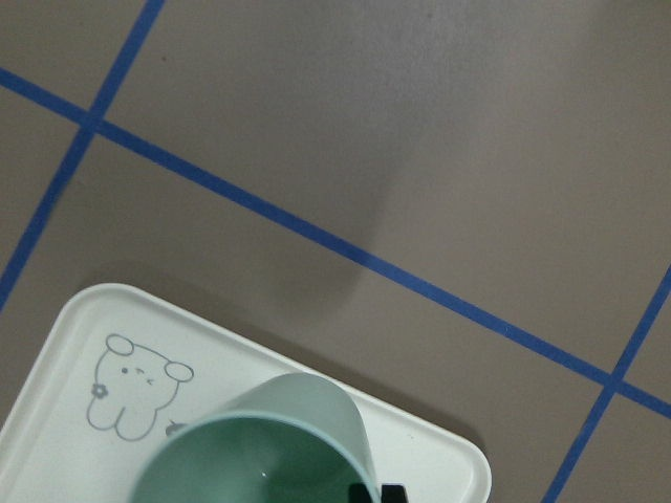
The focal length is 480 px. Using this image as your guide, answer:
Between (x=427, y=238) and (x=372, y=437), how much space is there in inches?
5.63

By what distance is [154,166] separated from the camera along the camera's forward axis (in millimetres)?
309

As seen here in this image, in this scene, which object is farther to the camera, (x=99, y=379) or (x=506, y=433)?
(x=506, y=433)

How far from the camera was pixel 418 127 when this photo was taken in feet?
1.065

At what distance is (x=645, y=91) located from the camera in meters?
0.340

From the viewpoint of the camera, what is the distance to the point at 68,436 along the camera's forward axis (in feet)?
1.031

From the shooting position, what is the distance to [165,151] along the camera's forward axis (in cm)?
30.8

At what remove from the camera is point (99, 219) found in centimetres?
30.7

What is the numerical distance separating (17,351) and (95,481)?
0.100 metres

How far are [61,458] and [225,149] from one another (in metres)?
0.229

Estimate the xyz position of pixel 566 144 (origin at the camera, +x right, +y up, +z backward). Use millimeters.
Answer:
(161, 74, -336)

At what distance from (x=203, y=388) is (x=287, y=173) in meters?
0.153

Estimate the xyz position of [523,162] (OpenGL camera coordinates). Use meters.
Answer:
(0.130, 0.060, -0.334)

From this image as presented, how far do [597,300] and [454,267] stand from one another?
11.0 centimetres

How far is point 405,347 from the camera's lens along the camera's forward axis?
33.6 centimetres

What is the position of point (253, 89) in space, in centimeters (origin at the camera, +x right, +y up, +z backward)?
(-5.3, 10.3, -31.1)

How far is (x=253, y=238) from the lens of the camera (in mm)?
319

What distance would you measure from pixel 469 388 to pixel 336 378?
9.6 cm

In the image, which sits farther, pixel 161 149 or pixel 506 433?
pixel 506 433

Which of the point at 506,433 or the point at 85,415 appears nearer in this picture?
the point at 85,415

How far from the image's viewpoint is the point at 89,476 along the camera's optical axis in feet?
1.043
